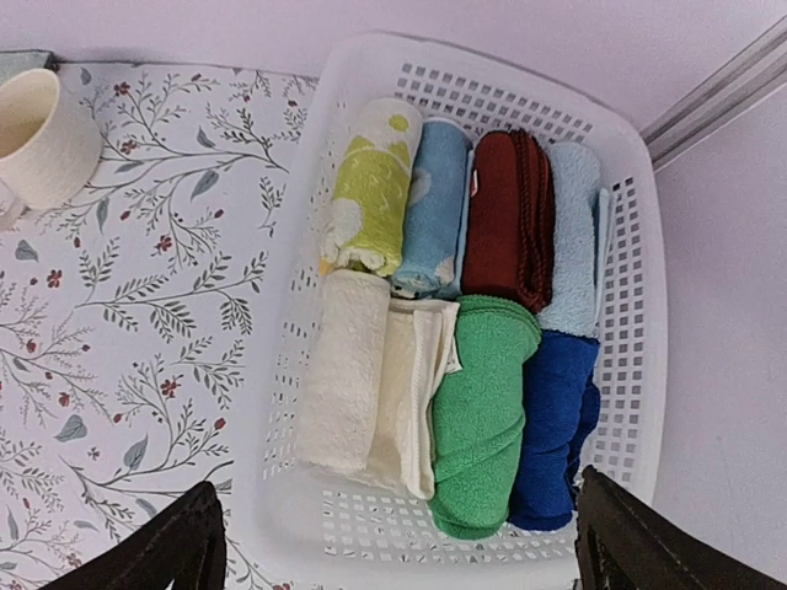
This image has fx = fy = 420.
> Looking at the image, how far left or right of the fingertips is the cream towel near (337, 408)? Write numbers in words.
Left: four centimetres
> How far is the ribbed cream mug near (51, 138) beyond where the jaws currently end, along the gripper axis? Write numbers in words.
Nineteen centimetres
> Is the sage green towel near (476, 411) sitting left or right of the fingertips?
Right
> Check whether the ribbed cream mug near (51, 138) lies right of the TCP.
No
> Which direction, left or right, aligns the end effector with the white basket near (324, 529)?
Left
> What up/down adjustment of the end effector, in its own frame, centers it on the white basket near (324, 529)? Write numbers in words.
Down: thirteen centimetres
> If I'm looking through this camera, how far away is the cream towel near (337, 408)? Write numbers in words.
Twenty-five centimetres
